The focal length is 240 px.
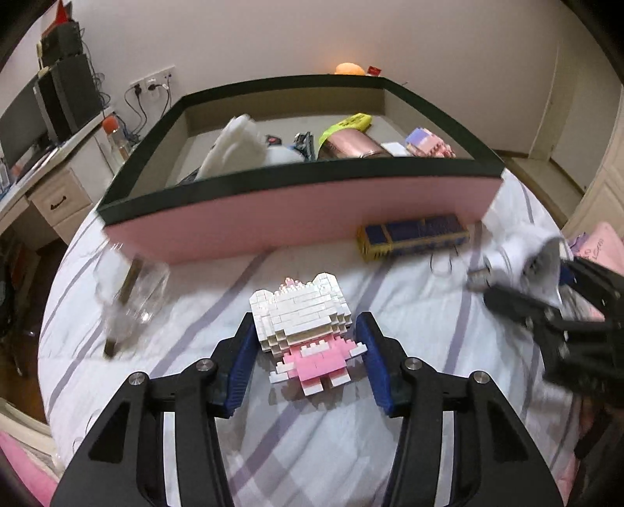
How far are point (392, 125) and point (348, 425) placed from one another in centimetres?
31.1

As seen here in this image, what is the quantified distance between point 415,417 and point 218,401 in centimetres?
5.8

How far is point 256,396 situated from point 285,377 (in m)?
0.025

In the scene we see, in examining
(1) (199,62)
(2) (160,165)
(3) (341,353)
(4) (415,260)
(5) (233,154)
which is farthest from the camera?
(1) (199,62)

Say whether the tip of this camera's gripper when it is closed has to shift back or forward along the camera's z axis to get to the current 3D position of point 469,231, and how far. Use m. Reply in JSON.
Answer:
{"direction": "forward", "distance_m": 0.024}

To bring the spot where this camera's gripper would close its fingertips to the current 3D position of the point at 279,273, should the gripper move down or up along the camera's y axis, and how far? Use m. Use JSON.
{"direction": "up", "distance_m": 0.025}

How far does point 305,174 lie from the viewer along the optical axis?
0.367ft

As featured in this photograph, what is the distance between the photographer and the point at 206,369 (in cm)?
7.1

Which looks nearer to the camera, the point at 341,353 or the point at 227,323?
the point at 341,353

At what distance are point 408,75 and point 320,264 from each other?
1.544 meters

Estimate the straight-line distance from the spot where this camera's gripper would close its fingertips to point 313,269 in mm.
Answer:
29

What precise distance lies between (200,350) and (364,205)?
11.9cm

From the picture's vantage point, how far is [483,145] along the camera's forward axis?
13.6 cm

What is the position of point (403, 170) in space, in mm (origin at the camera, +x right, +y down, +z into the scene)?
(53, -47, 117)

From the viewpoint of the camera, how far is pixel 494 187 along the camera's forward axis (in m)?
0.133

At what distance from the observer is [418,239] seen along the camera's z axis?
0.137 m

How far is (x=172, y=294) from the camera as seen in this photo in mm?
129

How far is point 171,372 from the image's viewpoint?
0.101 meters

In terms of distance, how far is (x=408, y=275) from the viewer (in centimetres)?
13.4

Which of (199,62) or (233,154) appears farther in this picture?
(199,62)

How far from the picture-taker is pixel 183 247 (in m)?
0.132

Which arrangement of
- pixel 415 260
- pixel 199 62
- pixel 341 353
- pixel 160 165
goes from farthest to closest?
pixel 199 62, pixel 160 165, pixel 415 260, pixel 341 353

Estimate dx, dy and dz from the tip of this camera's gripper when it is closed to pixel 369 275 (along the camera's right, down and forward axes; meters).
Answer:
(0.037, -0.024, 0.005)

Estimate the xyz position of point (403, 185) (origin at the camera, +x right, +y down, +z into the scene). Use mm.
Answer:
(55, -40, 124)

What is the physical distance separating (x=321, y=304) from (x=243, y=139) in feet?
0.296

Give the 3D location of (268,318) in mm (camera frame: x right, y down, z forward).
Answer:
(-16, 27, 101)

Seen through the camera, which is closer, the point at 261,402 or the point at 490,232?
the point at 261,402
